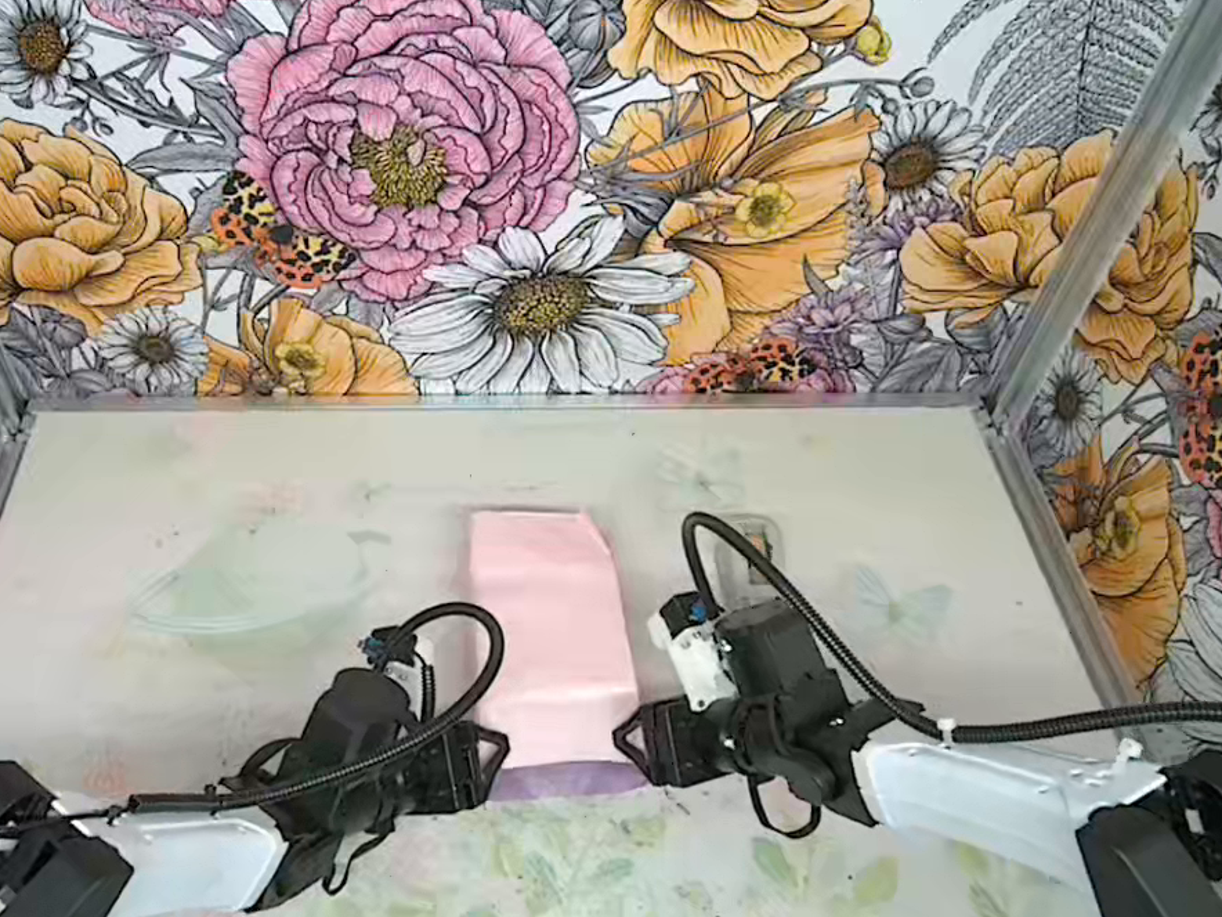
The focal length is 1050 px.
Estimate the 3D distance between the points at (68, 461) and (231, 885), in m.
0.724
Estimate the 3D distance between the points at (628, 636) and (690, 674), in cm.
11.4
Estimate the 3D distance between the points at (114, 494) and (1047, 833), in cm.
95.0
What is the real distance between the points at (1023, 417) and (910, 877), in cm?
64.6
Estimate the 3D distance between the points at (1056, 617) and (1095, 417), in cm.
23.0
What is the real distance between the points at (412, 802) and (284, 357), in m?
0.626
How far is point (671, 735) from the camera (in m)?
0.820
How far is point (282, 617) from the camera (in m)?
1.060
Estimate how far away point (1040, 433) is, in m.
1.239
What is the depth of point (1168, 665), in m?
1.010
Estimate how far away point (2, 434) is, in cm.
127.7
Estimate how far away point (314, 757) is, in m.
0.714
